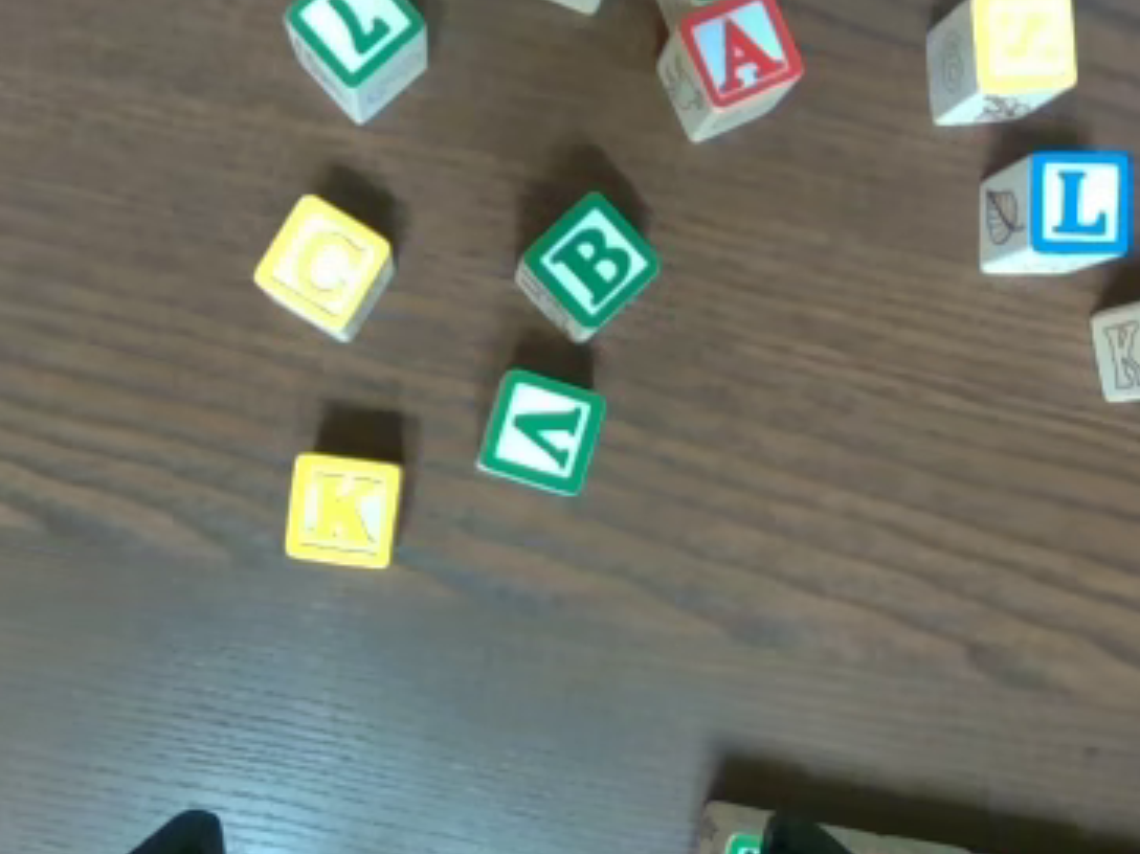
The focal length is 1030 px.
In image pixel coordinates, with x growing rightward, does the yellow-topped cube at (x=325, y=271) have a smaller x value than the block at (x=1000, y=42)?
Answer: yes
From the camera's view, the block at (x=1000, y=42) is on which side of the yellow-topped cube at (x=325, y=271): right or left?
Answer: right
